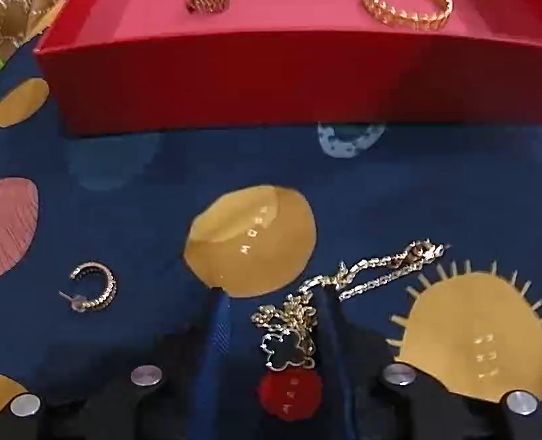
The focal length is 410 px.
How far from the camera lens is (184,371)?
8.2 centimetres

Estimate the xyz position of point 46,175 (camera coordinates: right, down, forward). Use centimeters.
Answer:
(-9.5, -1.7, 15.4)

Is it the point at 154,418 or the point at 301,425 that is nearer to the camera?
the point at 154,418

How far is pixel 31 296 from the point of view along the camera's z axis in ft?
0.420

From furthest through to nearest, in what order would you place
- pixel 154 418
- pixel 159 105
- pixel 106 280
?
pixel 159 105 > pixel 106 280 > pixel 154 418

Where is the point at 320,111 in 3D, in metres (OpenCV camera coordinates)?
(0.020, -0.044, 0.161)

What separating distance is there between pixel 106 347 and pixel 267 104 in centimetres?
10.7

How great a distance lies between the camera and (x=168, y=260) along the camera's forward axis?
137mm

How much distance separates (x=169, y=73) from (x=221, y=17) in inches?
3.77

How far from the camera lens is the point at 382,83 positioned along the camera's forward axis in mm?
148

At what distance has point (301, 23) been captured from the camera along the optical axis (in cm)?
20.9

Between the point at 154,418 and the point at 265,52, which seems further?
the point at 265,52

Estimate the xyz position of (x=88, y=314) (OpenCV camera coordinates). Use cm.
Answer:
(-6.1, 3.3, 12.6)

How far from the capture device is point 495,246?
14.2 cm

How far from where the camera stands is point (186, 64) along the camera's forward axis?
0.135 meters

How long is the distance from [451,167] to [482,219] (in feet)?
0.087

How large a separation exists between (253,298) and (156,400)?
0.060m

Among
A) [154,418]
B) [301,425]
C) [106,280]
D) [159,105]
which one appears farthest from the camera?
[159,105]

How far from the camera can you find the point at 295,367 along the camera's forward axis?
0.121 meters

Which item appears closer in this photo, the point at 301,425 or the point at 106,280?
the point at 301,425

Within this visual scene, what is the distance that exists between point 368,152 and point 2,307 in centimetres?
15.5

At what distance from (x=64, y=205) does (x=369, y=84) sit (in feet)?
0.420

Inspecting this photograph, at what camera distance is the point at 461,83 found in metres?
0.147
